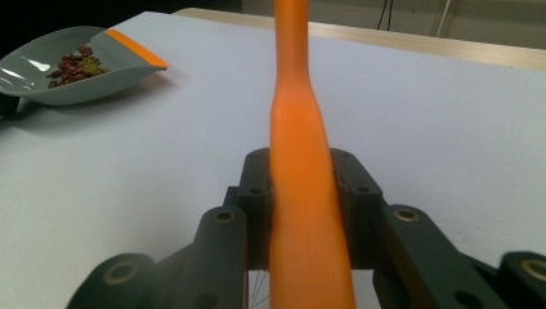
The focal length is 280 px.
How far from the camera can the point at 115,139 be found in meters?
0.26

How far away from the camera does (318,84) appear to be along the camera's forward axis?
0.30 meters

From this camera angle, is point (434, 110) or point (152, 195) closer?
point (152, 195)

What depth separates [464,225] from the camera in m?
0.17

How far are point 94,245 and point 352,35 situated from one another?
0.42 metres

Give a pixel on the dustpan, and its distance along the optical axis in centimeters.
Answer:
(70, 68), 34.9 centimeters

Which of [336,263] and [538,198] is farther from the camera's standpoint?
[538,198]

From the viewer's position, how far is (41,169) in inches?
9.50

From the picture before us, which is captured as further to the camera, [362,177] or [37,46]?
[37,46]

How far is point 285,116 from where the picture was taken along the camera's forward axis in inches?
5.01

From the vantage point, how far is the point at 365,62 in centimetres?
32.2

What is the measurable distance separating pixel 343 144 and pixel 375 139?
0.03m

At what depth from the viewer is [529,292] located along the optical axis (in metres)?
0.05

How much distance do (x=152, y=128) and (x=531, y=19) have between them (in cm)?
144.8

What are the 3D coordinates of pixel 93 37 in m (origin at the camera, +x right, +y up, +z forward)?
(-0.255, 0.165, 0.395)

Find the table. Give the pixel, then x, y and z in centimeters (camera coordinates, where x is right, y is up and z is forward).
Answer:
(419, 129), at (12.3, 2.1, 23.4)

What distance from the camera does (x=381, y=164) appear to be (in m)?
0.21

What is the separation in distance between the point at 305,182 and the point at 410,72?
0.27 metres

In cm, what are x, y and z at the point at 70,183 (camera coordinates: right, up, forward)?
(-16.4, -2.4, 22.5)
